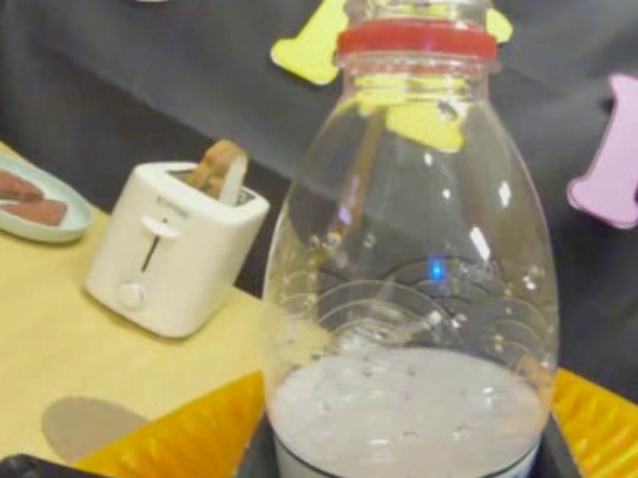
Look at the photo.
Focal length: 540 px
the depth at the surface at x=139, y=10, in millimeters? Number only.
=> 815
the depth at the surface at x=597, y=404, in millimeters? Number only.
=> 111
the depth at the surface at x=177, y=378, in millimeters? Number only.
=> 484
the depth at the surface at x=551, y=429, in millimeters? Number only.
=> 106
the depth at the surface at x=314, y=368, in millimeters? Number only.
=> 100
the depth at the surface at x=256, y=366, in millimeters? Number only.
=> 577
